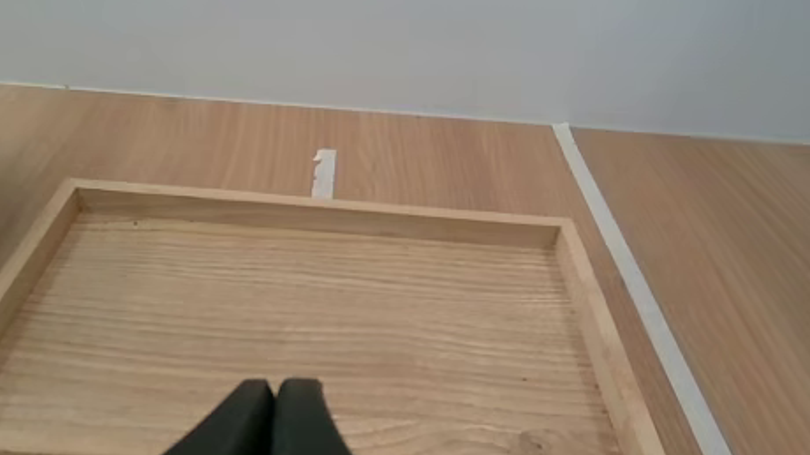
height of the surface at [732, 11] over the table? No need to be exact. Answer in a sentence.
Measured up from the table, the surface at [732, 11] is at 9 cm.
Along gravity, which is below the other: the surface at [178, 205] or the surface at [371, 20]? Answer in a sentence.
Of the surface at [178, 205] and the surface at [371, 20], the surface at [178, 205] is lower.
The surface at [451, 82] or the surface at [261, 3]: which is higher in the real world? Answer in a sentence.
Of the surface at [451, 82] and the surface at [261, 3], the surface at [261, 3] is higher.
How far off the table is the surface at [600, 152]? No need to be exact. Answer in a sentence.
The surface at [600, 152] is 0 cm above the table.
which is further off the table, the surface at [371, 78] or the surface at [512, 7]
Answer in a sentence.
The one that's higher is the surface at [512, 7].
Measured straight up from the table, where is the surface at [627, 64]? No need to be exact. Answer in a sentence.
The surface at [627, 64] is 5 cm above the table.
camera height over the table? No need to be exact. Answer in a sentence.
The lens's height over the table is 22 cm.
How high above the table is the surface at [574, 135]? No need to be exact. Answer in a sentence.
Relative to the table, the height of the surface at [574, 135] is 0 cm.
